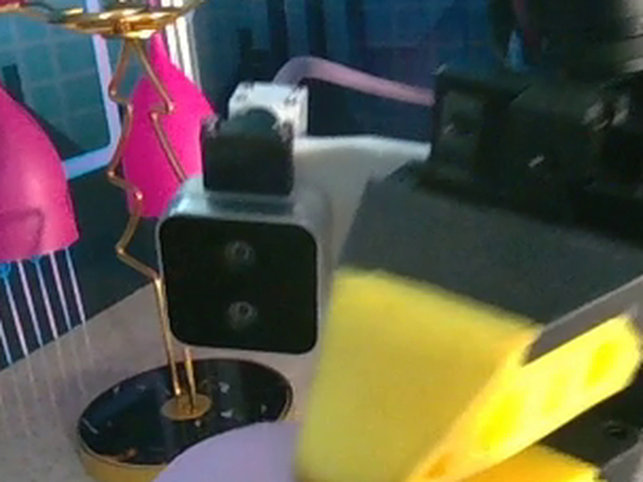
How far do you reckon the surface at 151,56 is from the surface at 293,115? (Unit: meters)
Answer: about 0.425 meters
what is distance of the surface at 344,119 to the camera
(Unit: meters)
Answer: about 0.823 meters
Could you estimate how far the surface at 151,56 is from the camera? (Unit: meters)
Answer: about 0.616 meters
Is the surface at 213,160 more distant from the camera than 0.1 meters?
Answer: yes
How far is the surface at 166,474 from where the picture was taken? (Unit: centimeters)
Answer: about 12.5 centimeters
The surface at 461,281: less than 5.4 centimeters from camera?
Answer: no
